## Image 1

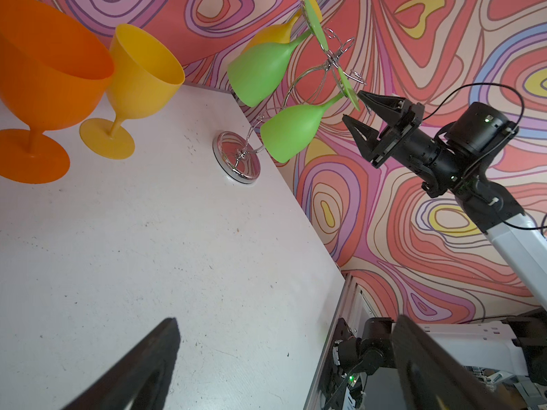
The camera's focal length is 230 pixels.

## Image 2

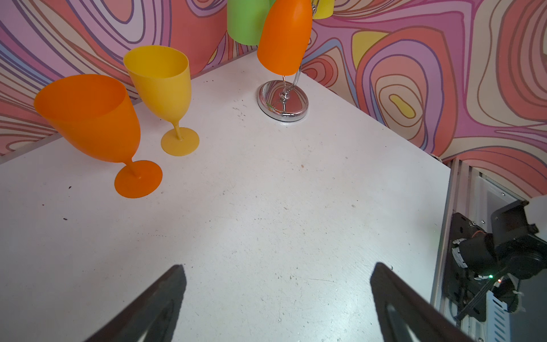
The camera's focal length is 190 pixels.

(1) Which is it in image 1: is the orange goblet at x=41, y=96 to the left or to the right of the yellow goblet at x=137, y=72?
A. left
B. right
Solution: A
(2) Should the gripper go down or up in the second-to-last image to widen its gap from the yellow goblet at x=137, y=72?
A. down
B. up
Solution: A
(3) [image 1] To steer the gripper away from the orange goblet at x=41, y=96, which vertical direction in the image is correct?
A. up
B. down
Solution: B
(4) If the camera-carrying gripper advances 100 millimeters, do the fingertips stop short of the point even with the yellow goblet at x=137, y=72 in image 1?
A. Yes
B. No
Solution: A
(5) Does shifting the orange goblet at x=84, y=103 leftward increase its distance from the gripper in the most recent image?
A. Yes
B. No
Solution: A
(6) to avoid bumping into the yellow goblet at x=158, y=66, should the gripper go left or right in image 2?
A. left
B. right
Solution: B
